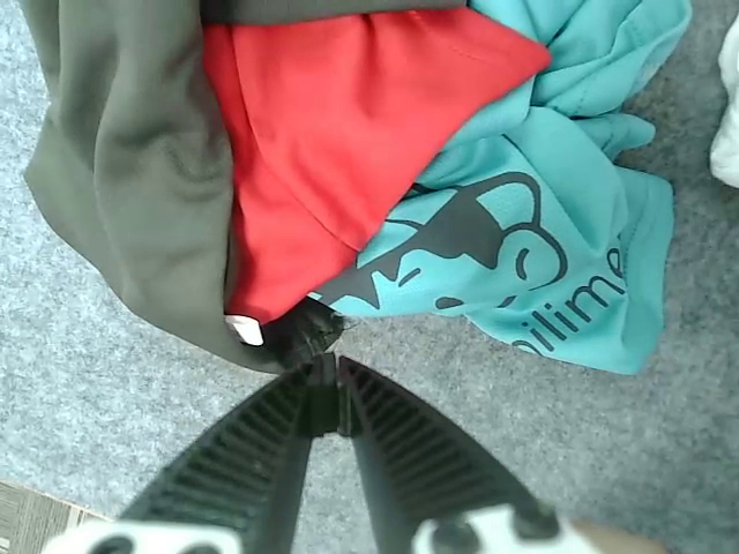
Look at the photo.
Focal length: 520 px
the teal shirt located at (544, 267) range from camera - 17.5 cm
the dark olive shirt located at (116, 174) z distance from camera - 16.7 cm
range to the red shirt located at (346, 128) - 16.4 cm
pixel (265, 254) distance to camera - 18.0 cm
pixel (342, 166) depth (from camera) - 16.9 cm
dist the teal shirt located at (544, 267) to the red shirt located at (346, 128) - 7.9 cm
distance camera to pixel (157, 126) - 15.5 cm
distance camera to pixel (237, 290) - 18.2 cm
